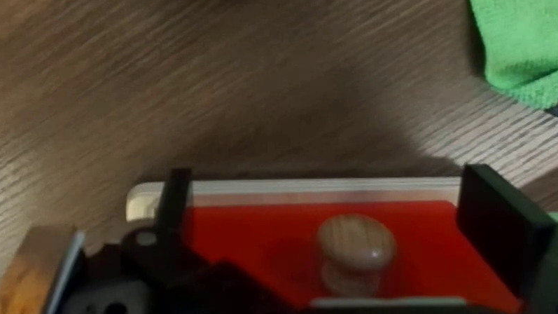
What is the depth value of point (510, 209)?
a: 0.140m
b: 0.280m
a
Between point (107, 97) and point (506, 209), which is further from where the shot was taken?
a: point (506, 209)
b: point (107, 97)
b
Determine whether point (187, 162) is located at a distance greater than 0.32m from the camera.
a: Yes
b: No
b
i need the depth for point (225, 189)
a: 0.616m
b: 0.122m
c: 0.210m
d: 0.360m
c
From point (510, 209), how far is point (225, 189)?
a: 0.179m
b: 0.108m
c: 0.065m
b
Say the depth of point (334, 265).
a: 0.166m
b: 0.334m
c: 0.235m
a
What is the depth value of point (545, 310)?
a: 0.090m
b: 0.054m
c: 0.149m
a
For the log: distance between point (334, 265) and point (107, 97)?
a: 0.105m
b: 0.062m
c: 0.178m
a
